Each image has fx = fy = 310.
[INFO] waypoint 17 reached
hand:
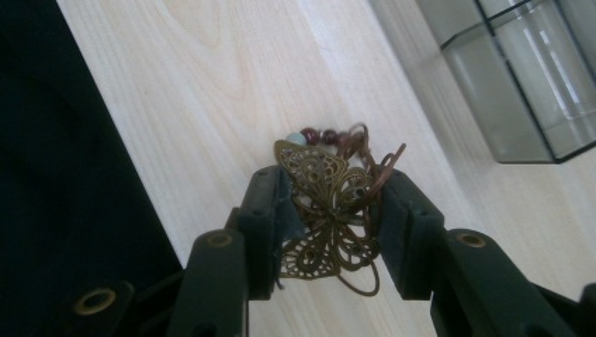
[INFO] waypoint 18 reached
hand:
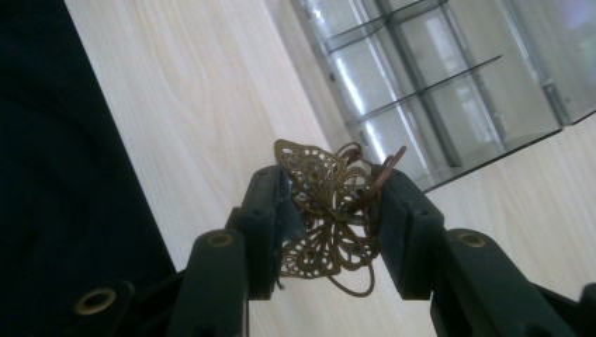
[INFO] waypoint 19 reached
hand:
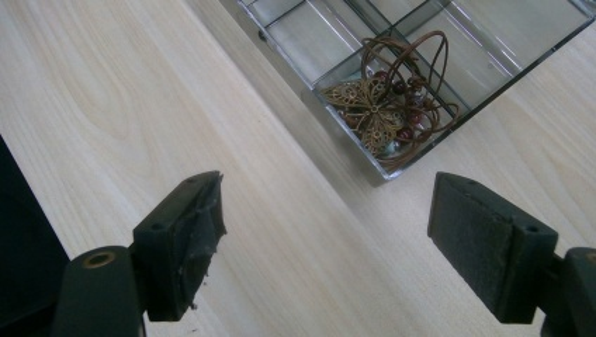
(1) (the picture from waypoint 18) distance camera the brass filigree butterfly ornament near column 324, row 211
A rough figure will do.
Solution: 10 cm.
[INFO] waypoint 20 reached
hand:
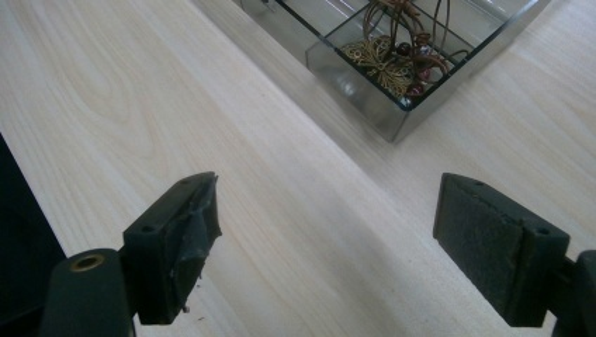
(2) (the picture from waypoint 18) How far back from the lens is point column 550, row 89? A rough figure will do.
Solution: 20 cm.
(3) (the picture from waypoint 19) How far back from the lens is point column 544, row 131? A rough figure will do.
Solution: 18 cm.
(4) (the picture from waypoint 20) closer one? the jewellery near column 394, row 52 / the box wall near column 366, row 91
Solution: The box wall.
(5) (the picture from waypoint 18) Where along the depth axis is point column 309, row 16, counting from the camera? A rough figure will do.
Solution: 24 cm.
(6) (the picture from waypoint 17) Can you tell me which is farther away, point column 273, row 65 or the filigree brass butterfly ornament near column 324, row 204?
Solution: Point column 273, row 65.
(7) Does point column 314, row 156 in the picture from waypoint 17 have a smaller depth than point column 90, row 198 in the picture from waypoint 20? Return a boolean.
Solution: True
